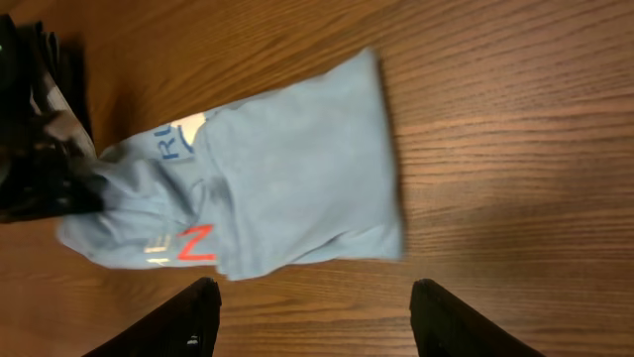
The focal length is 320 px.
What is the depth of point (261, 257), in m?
0.35
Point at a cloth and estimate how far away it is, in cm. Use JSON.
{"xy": [256, 196], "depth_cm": 34.6}
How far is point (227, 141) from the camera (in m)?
0.36
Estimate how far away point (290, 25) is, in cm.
34.1
